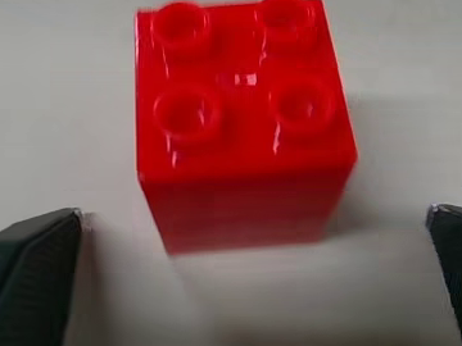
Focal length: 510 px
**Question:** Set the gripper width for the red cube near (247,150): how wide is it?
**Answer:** 1.3 in

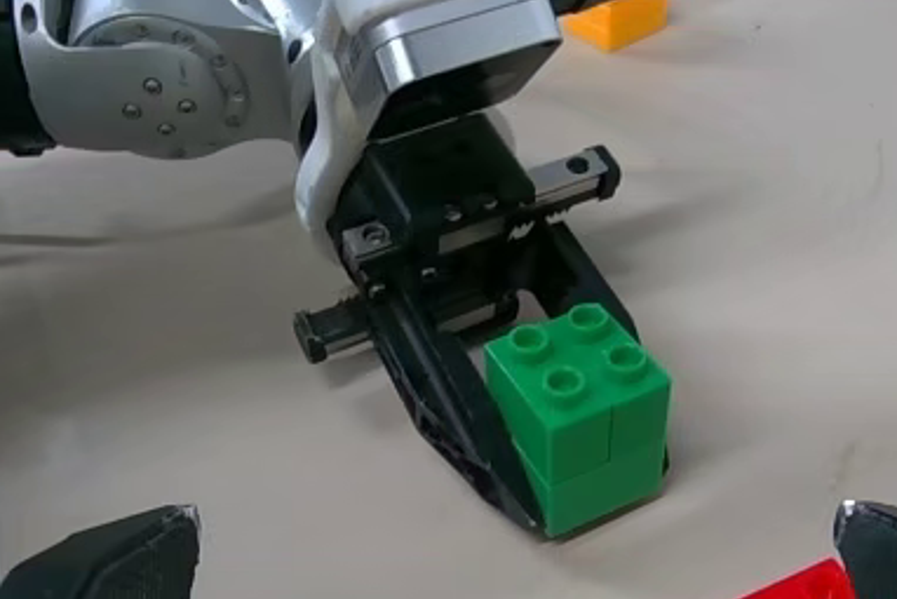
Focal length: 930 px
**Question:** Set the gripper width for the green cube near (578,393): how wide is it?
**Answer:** 1.4 in

